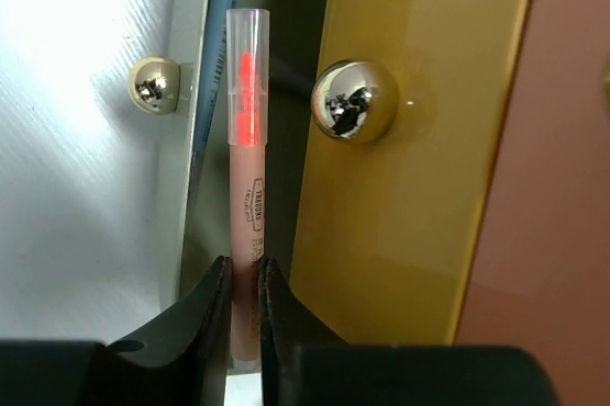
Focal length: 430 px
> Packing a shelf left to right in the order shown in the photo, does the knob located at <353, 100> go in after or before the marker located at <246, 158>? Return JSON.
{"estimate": "after"}
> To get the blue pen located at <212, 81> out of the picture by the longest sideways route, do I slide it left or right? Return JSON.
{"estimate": "right"}
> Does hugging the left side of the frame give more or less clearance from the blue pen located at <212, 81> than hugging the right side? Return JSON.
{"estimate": "less"}
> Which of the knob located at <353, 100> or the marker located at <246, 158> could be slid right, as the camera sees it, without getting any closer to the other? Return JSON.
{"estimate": "the knob"}
